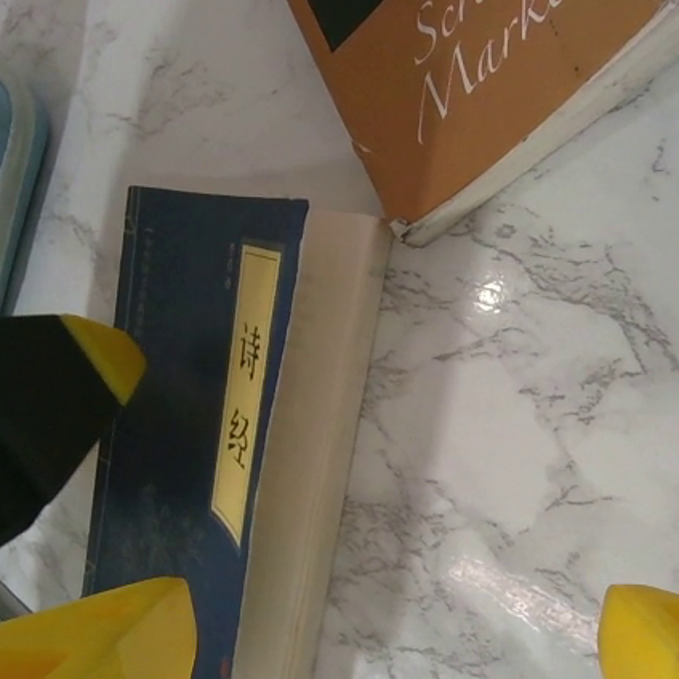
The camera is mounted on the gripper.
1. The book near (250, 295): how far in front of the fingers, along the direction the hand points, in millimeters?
Roughly 119mm.
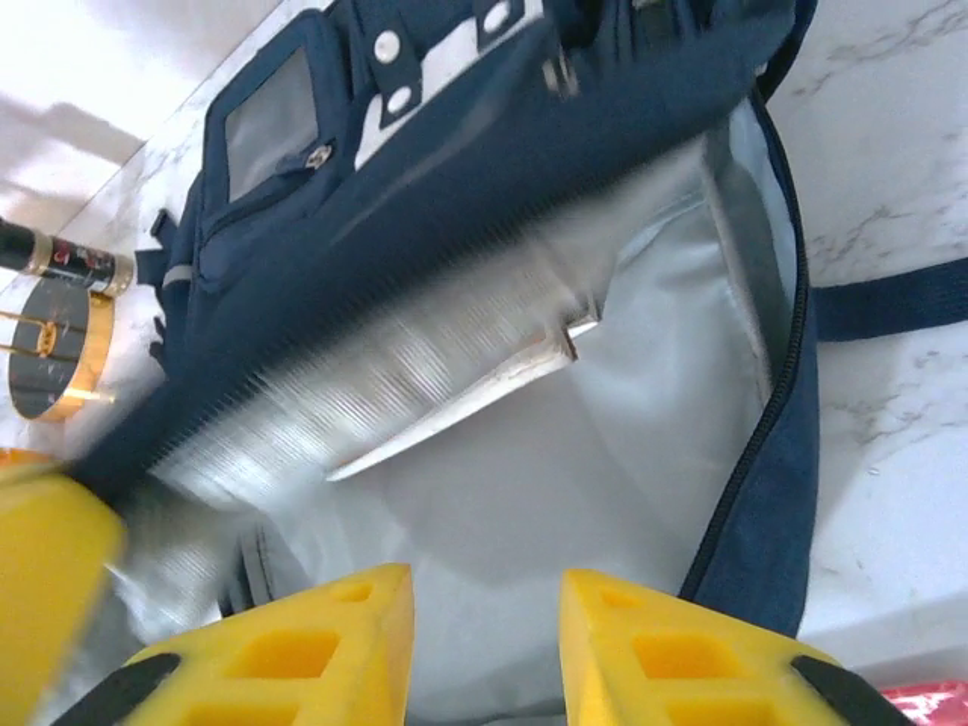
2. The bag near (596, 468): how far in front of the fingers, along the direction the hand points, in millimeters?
Roughly 166mm.
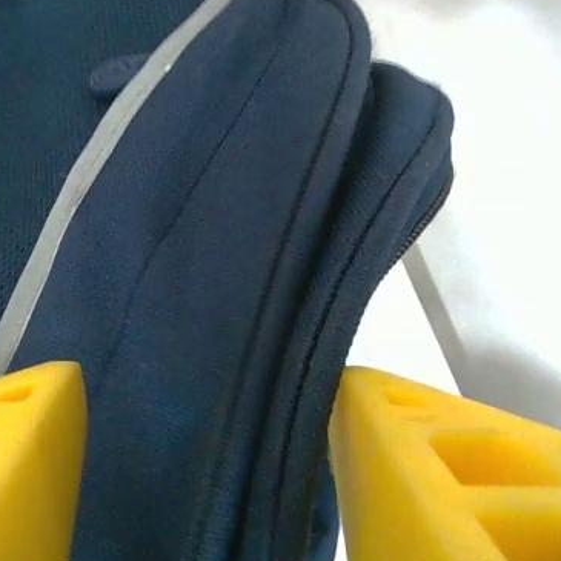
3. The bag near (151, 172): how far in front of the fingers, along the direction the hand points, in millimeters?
Roughly 54mm.
